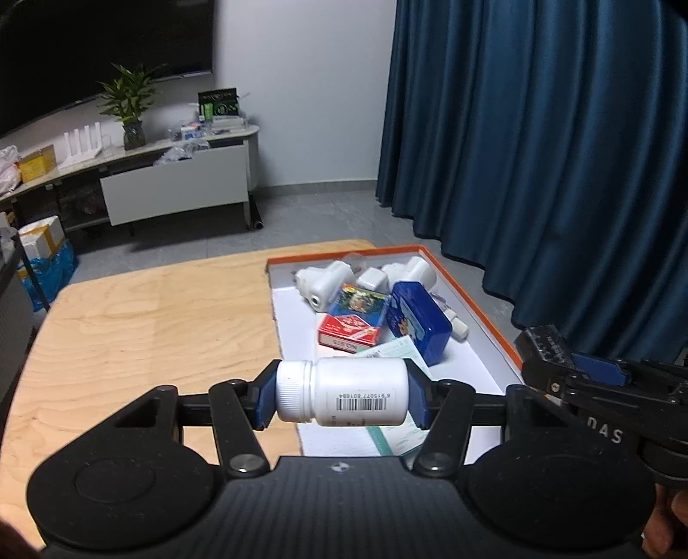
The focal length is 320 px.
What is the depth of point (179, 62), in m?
1.045
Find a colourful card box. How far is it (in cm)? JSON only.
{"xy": [359, 303], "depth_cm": 34.7}
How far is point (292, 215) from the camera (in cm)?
159.0
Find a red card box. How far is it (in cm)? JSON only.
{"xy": [348, 336], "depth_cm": 30.0}
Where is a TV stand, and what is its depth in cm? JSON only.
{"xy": [172, 189], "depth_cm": 109.7}
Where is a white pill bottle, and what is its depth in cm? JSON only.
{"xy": [344, 398], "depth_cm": 12.0}
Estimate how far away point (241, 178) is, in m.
1.185
